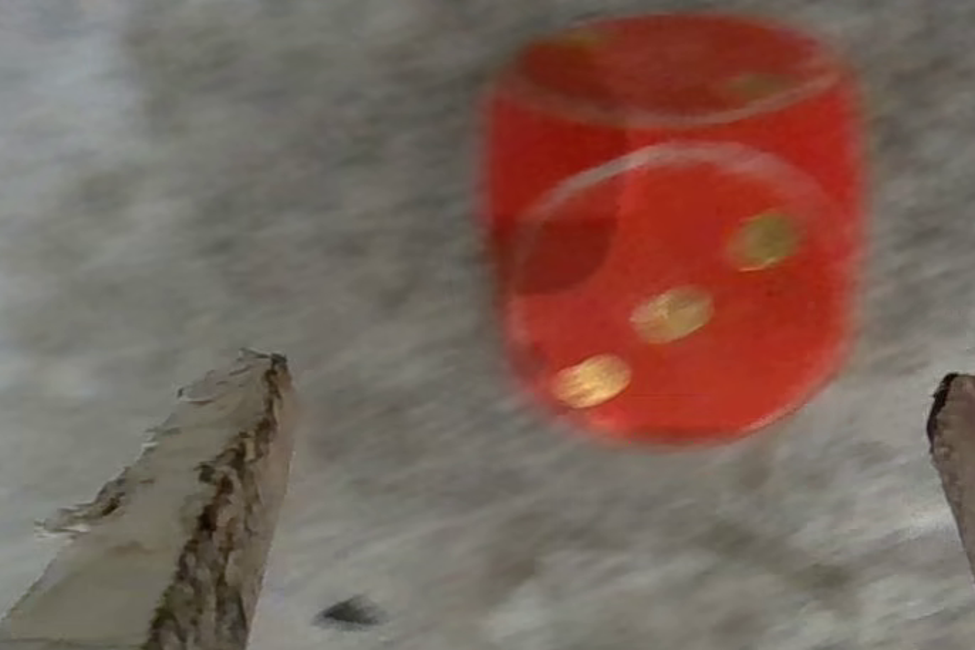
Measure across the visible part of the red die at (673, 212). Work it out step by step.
True span ≈ 5.9 cm
Opposite edges: (673, 13), (673, 443)
Span in pixels = 443 - 13 = 430 px
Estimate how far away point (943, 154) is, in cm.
14.7
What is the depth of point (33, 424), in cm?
20.4
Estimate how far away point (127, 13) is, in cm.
14.5
